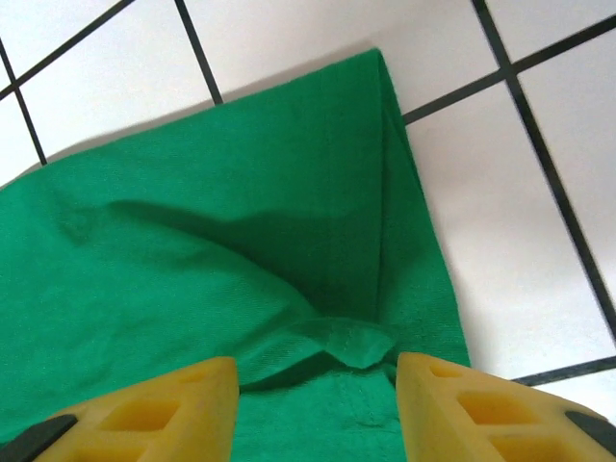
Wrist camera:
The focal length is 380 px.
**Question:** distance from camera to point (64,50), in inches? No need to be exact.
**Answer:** 7

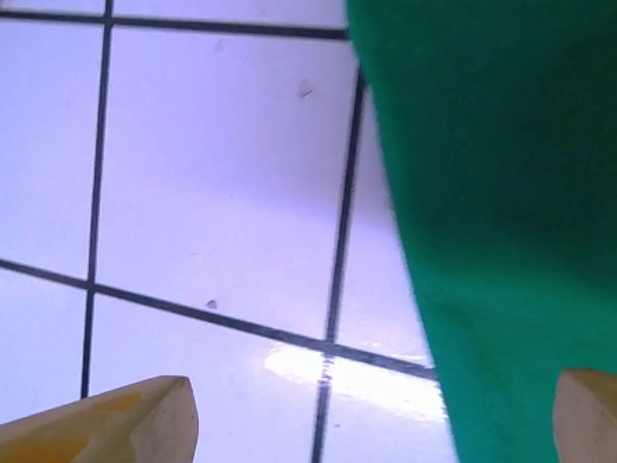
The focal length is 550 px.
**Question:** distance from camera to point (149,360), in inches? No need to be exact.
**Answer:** 8

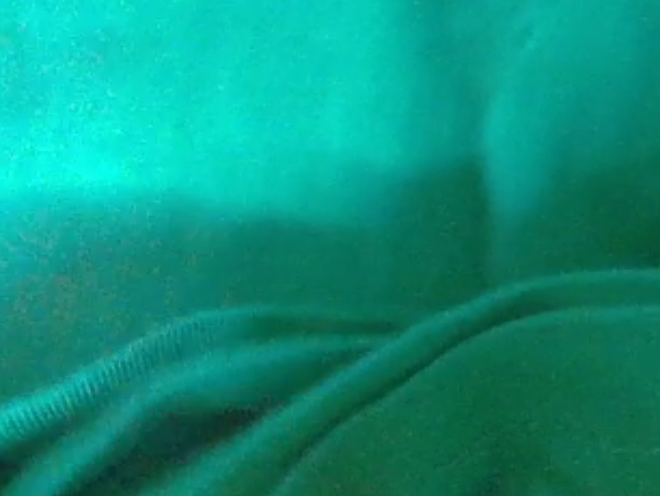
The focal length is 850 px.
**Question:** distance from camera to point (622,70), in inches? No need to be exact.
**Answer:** 4

